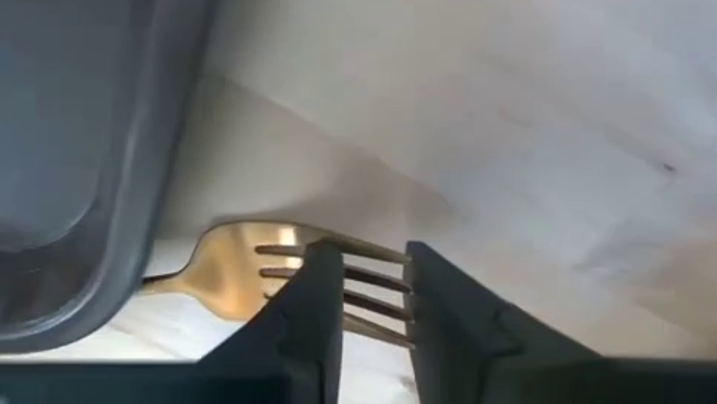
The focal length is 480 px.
How far is point column 495, row 312 from where the picture was taken in cm? Roughly is fine. Answer: 7cm.
Is point column 52, row 347 more distant from the camera than 5cm? Answer: Yes.
If I'm looking through this camera, how far away is point column 228, row 123 in cm? Roughly is fine. Answer: 9cm.
How much distance separates the camera from point column 83, row 52 in cm? Roughly is fine. Answer: 10cm.
From this vantage point, how far off is point column 554, row 188 in cm? Roughly is fine. Answer: 9cm.
Work out how far point column 368, row 139 is from the camera's viewpoint. Report lengths in cm. Roughly is fine. Answer: 9cm.
